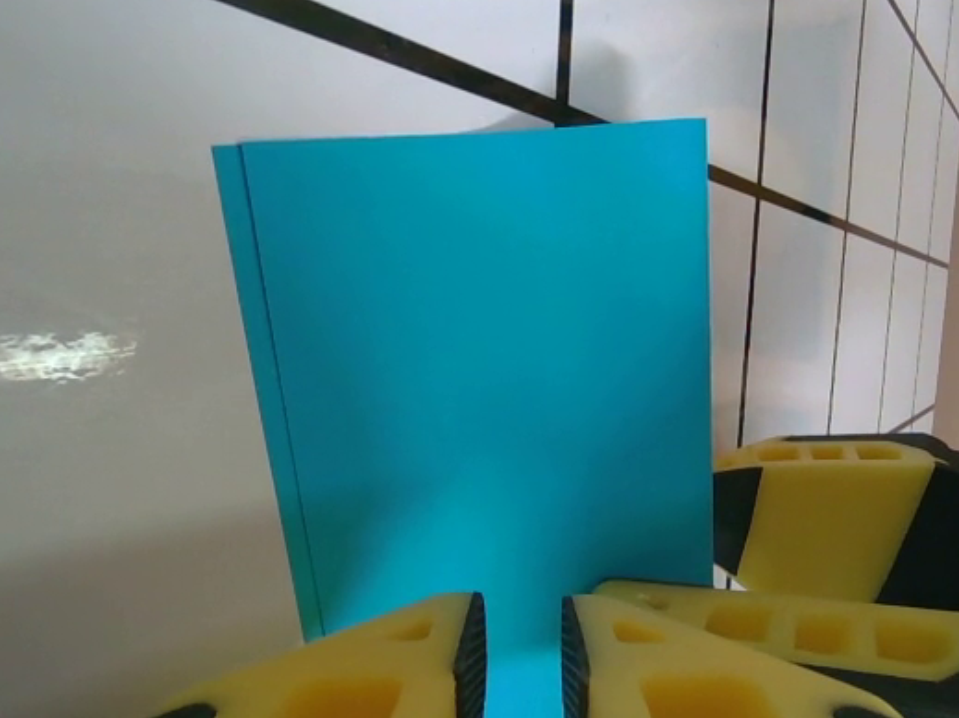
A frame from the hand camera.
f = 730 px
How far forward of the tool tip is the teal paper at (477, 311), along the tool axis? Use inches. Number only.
1.3
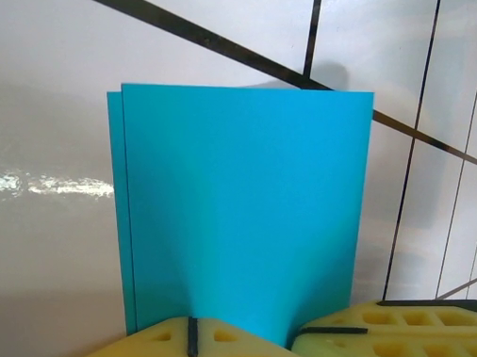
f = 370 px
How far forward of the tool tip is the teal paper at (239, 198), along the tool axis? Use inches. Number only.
0.8
